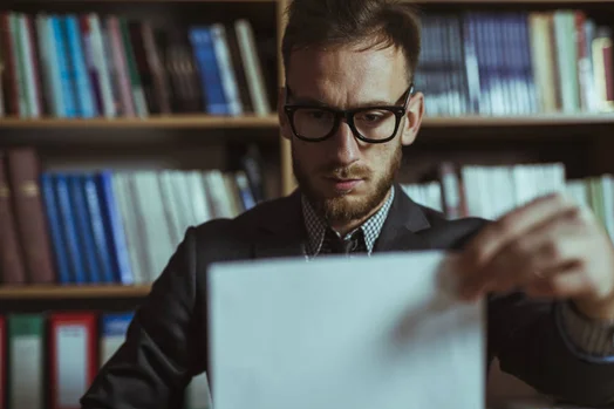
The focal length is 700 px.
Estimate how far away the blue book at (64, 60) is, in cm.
171.0
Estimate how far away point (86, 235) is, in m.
1.71
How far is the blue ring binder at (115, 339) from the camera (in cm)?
167.1
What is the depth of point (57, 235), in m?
1.70
